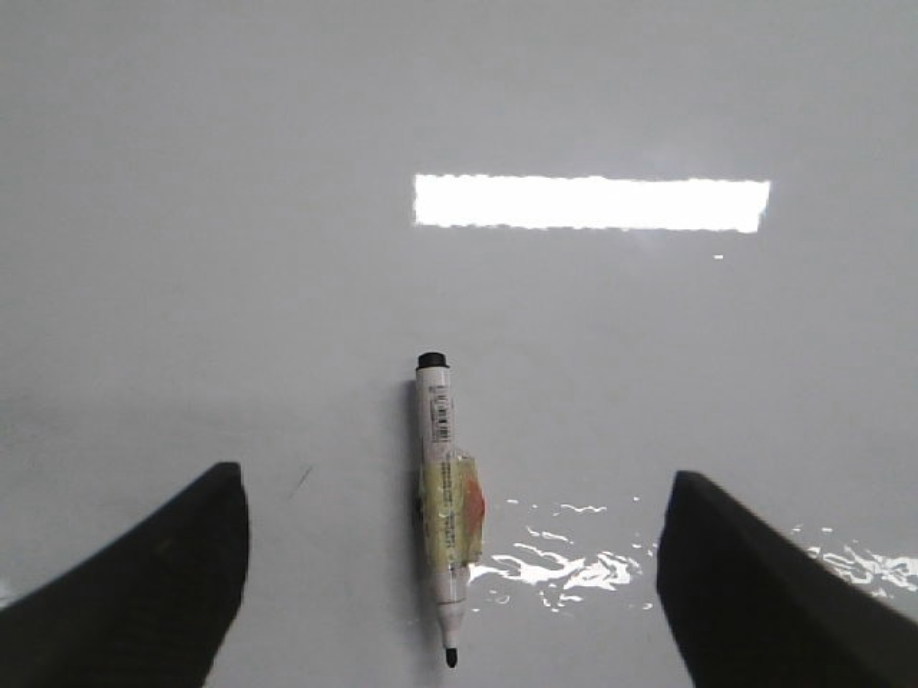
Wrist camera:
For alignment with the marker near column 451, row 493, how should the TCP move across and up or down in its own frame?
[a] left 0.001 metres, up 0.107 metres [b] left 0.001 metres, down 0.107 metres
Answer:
b
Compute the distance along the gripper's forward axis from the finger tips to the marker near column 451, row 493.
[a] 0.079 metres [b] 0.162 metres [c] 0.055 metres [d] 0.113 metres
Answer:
b
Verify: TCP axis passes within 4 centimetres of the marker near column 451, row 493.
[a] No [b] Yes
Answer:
a
